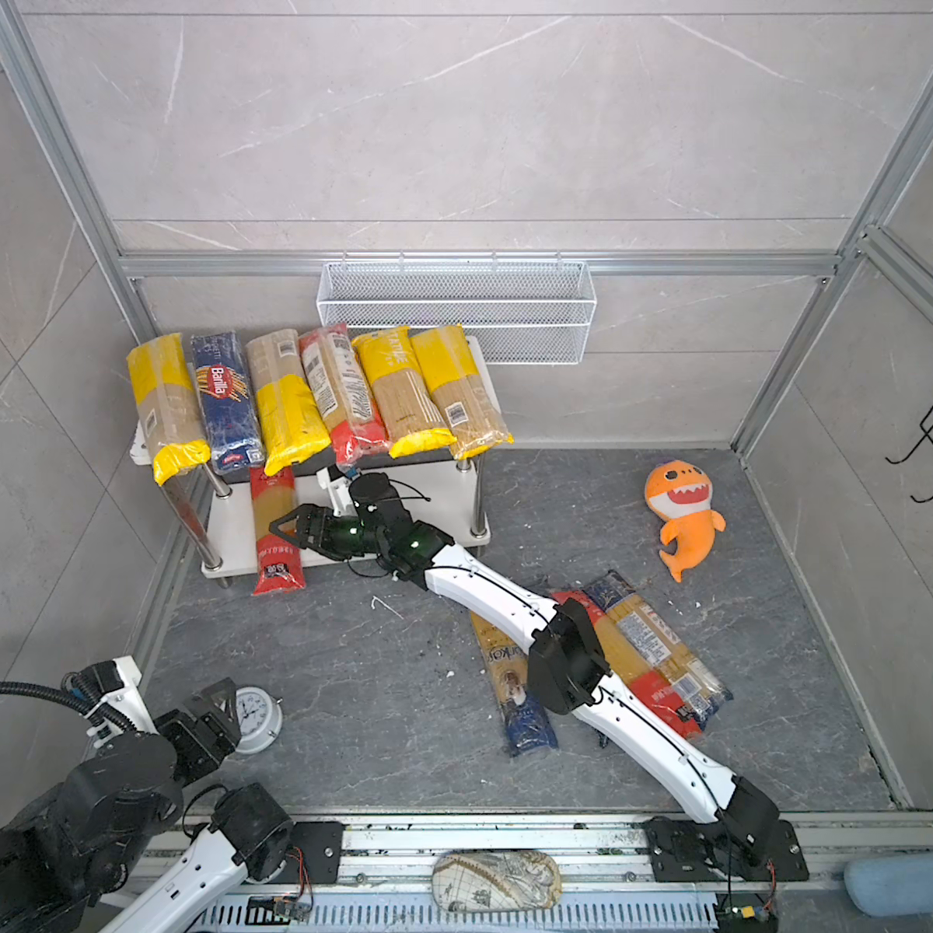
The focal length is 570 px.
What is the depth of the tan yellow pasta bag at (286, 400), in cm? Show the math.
Real span ≈ 8.4 cm
Edges: (255, 407), (316, 393)
Apparent span = √((316 - 255)² + (407 - 393)²) = 63 px
Depth = focal length × real span / apparent span = 570 × 8.4 / 63 = 76.0 cm
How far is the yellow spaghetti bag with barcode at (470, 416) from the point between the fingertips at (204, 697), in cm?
45.9
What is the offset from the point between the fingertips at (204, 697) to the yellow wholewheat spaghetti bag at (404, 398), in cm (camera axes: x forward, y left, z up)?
13.1, -21.3, 35.6
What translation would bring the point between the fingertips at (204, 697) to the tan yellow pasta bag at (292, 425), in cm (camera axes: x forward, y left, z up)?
9.7, -7.1, 31.5
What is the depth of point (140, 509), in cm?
98.3
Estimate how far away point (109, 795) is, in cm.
40.2
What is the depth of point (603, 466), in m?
1.206
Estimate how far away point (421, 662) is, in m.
0.924
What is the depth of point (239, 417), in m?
0.725
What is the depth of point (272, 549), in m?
0.934
